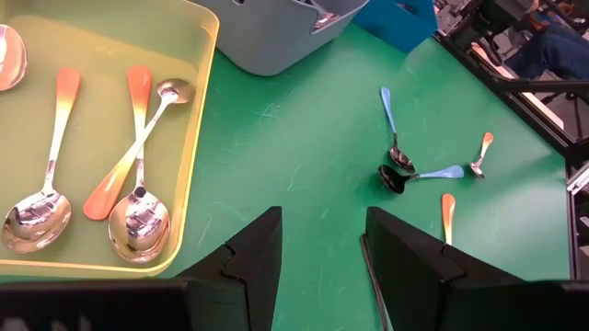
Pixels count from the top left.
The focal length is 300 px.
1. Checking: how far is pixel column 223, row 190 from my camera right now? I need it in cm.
about 27.3 centimetres
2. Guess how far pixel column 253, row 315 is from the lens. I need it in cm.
about 6.5 centimetres
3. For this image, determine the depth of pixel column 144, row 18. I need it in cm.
about 28.6 centimetres
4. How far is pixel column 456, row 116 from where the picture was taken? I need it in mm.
about 534 millimetres
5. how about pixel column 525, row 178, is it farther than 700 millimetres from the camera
nope
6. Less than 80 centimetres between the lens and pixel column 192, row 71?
yep
